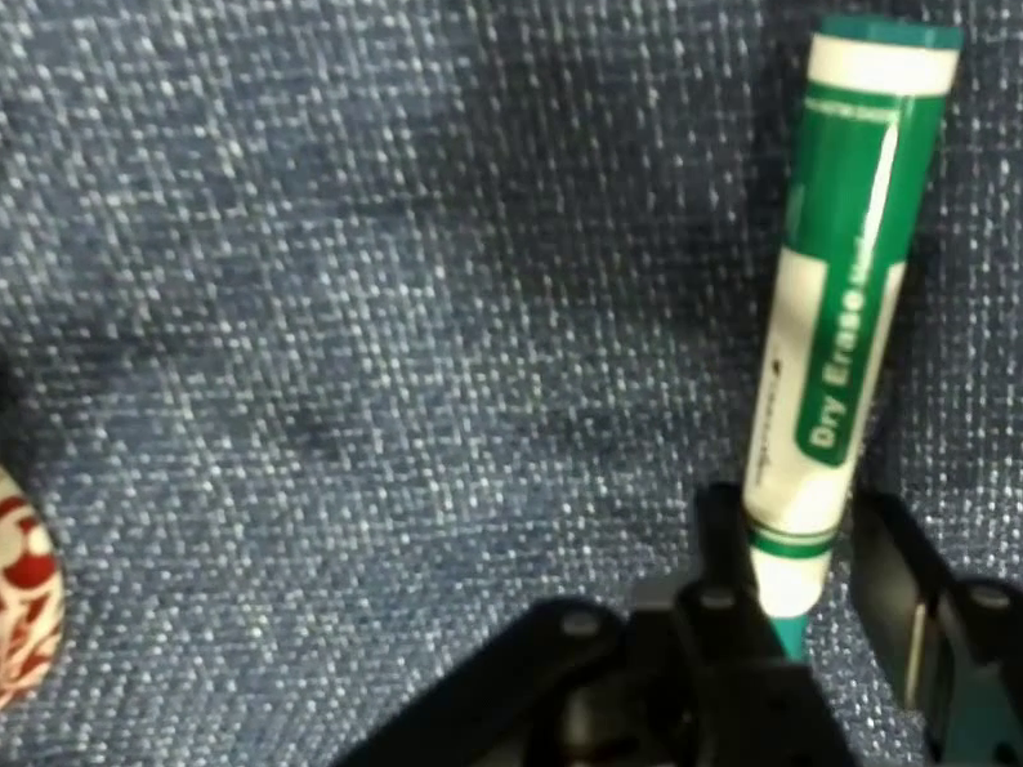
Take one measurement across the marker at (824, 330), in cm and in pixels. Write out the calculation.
True span ≈ 1.7 cm
Opposite edges: (771, 317), (885, 345)
Span in pixels = √((885 - 771)² + (345 - 317)²) = 117 px
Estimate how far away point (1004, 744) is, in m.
0.099
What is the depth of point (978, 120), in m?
0.145
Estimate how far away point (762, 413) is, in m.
0.151
